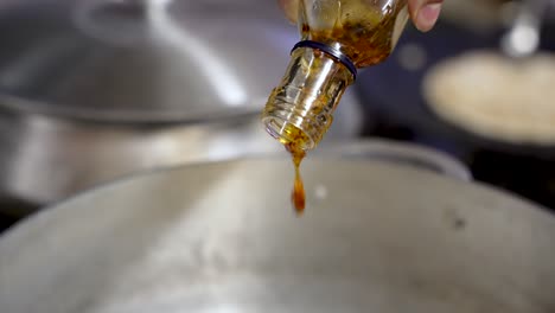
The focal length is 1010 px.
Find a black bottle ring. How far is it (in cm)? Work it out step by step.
Location: (330, 53)
Edge pixels: (299, 42), (356, 68)
Apparent span = sqrt((356 - 299)^2 + (68 - 42)^2) = 63 px
Real span: about 2.8 cm
Depth = focal length * real span / apparent span = 1010 * 2.8 / 63 = 44.9 cm
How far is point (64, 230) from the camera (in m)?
0.509
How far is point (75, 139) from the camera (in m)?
0.595
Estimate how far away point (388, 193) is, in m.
0.559
